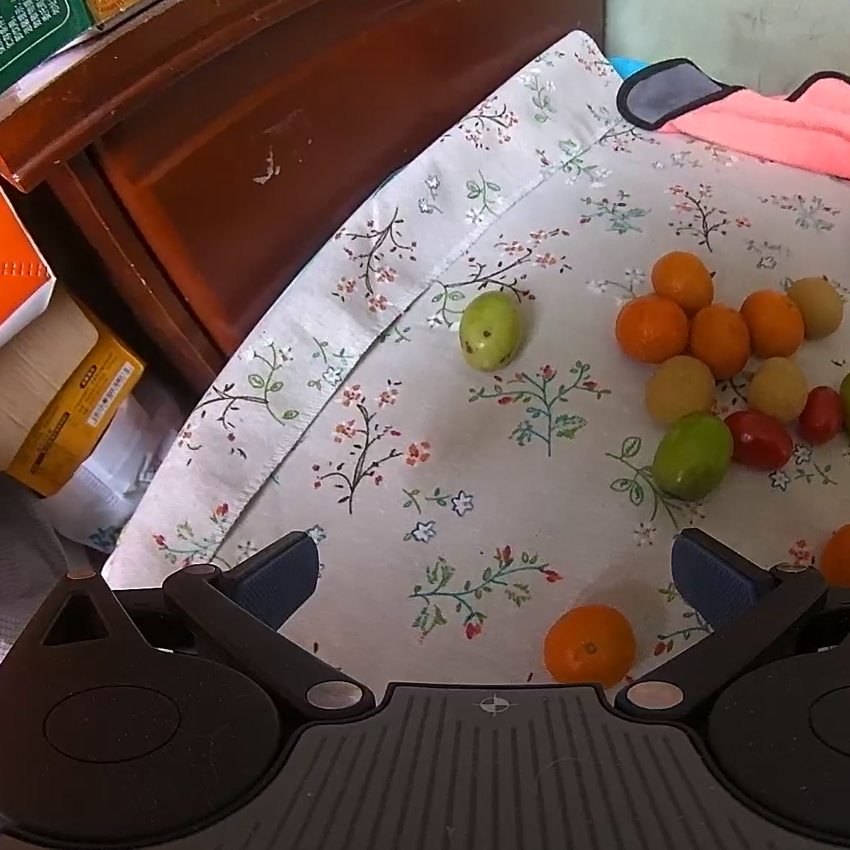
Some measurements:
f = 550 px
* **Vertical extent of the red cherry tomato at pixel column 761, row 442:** 2 cm
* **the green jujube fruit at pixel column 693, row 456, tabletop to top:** 2 cm
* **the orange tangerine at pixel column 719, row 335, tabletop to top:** 3 cm
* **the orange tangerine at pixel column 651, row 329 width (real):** 3 cm
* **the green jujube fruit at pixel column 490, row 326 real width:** 3 cm
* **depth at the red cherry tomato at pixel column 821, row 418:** 20 cm
